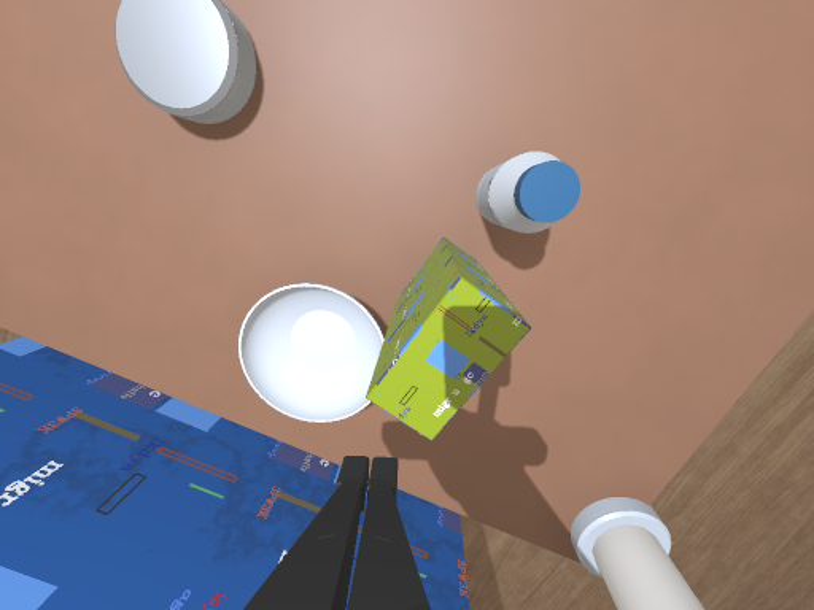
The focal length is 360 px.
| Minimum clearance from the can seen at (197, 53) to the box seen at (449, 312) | 0.183 m |
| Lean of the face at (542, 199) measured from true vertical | 90° |
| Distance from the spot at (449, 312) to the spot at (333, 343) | 0.202 m |
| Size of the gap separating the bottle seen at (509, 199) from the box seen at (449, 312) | 0.031 m |
